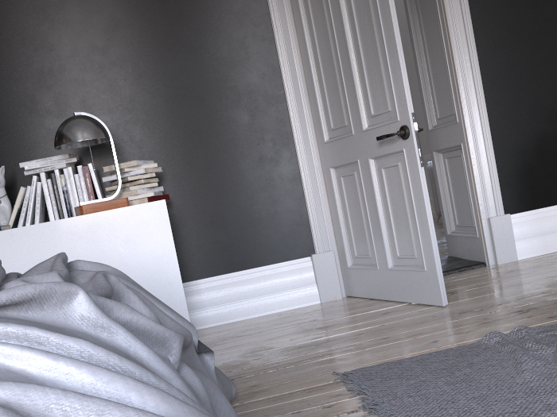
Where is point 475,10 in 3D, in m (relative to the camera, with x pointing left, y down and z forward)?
(-1.37, -1.38, 5.05)

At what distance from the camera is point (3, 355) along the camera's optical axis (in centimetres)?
106

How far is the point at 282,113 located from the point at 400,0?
6.14 metres

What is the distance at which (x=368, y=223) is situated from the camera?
177 inches

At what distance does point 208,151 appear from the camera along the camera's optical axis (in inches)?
186

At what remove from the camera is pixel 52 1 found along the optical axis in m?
4.57

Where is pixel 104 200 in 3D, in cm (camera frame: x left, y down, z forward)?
(101, -5, 409)

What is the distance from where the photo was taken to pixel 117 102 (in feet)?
15.2

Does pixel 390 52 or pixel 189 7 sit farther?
pixel 189 7

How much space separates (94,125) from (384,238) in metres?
1.84

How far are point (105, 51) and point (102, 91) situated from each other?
10.4 inches

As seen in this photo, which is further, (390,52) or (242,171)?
(242,171)

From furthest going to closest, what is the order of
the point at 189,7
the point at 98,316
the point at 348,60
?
the point at 189,7
the point at 348,60
the point at 98,316

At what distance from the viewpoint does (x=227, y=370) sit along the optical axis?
3368 mm

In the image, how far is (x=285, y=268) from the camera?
4.79 m

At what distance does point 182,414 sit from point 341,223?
3727 mm

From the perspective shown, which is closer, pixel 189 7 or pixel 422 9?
pixel 189 7

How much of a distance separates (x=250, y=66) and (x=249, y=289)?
4.93ft

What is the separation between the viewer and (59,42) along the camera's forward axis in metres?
4.57

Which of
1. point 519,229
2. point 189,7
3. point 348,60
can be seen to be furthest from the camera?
point 519,229

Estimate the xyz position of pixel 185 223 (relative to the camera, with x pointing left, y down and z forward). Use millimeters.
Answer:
(619, 102, 4696)

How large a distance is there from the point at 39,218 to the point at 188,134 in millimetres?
1116

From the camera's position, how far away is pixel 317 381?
289 centimetres
